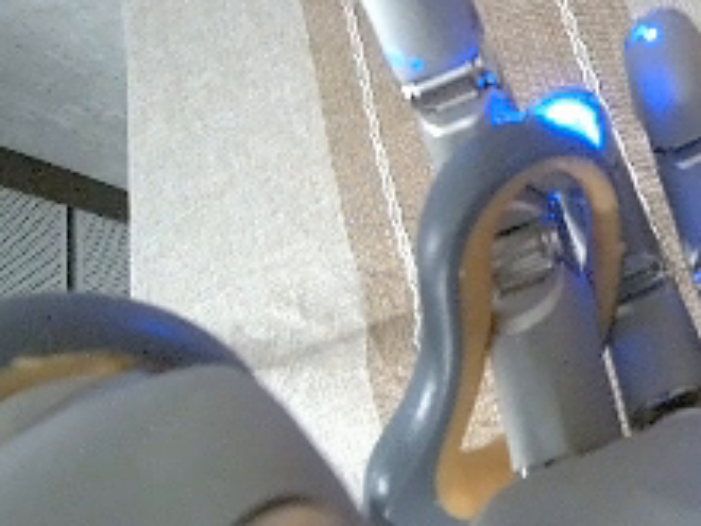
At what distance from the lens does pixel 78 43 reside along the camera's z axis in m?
1.409

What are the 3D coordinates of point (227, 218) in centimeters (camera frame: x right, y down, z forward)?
(-11.2, -4.3, 80.3)

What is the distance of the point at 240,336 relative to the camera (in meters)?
0.757

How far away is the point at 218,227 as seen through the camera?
80.7 centimetres

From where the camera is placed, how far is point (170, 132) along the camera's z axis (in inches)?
34.59

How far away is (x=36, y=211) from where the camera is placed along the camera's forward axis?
5.739 feet

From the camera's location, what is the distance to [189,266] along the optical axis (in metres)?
0.818

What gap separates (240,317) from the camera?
30.02 inches

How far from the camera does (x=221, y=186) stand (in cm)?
81.7

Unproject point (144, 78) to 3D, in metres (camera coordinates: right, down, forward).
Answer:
(-0.216, -0.196, 0.922)

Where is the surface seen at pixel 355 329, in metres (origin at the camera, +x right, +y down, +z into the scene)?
(0.011, 0.055, 0.679)

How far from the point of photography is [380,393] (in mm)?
637
